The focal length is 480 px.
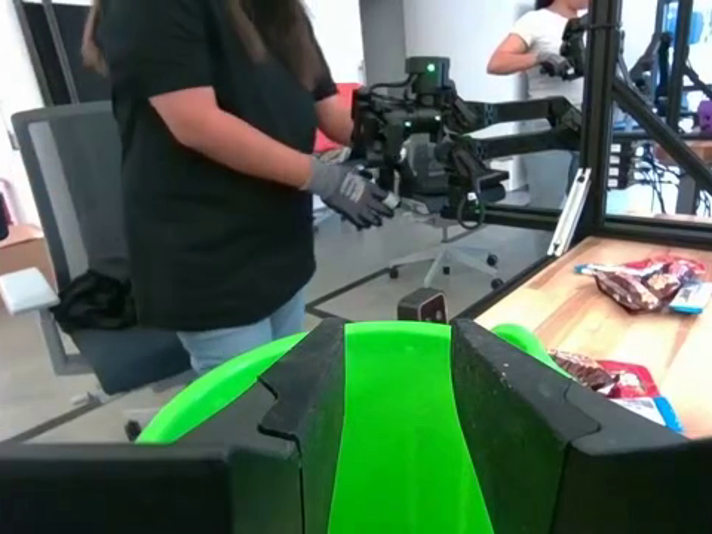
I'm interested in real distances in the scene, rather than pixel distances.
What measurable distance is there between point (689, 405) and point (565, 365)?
96 mm

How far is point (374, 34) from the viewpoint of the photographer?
12.572 feet

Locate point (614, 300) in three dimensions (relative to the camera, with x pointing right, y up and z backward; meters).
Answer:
(0.293, -0.038, -0.539)

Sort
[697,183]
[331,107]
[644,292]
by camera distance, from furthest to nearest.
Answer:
1. [331,107]
2. [697,183]
3. [644,292]

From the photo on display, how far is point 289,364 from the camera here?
0.270 ft

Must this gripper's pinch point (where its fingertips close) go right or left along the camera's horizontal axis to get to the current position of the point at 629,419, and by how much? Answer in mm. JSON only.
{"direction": "right", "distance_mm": 24}

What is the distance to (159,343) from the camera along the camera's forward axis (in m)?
1.021

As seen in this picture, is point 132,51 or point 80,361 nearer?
point 132,51

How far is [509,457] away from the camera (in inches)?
2.93

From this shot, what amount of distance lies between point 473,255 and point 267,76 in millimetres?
2209

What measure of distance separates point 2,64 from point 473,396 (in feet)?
10.293

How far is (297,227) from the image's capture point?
2.720 ft

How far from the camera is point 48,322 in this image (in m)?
1.106

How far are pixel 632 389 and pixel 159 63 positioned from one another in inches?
25.74

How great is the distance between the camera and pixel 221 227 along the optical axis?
29.06 inches

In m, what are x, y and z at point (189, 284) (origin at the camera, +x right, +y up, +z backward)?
(-0.258, -0.026, -0.751)

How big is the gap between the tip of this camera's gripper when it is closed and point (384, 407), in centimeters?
14.2

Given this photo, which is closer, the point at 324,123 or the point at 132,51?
the point at 132,51

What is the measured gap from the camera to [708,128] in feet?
5.585

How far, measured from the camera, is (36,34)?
1.667 metres

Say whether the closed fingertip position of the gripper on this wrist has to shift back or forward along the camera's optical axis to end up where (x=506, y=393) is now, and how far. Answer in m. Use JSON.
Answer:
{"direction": "back", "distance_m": 0.035}

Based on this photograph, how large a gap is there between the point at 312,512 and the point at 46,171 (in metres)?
1.216

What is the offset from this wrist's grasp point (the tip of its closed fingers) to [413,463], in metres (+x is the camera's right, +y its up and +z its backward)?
(0.017, -0.081, -0.134)

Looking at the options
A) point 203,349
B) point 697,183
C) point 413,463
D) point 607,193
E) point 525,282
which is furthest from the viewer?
point 203,349

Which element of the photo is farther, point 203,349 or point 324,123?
point 324,123

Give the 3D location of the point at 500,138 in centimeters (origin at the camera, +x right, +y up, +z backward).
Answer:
(26.4, 23.4, -87.2)

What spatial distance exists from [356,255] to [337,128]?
90.86 inches
